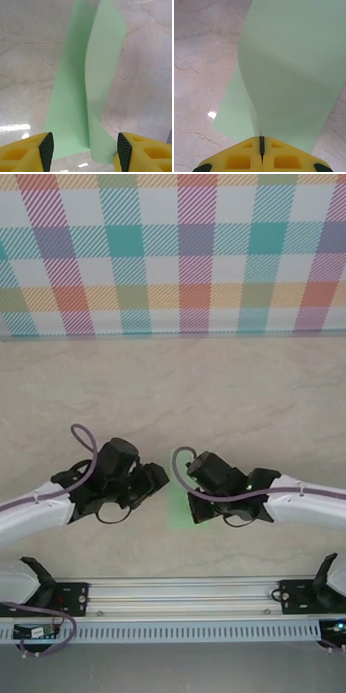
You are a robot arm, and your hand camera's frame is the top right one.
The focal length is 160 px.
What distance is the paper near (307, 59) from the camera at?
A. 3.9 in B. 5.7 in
B. 5.7 in
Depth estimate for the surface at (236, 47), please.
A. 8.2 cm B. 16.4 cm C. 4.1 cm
B. 16.4 cm
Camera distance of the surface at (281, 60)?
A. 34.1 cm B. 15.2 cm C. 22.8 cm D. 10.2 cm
B. 15.2 cm
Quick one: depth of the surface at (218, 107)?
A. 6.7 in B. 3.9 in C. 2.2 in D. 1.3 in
A. 6.7 in
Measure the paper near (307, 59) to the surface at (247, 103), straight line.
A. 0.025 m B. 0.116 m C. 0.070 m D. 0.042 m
C. 0.070 m
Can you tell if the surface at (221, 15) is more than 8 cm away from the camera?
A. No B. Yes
B. Yes
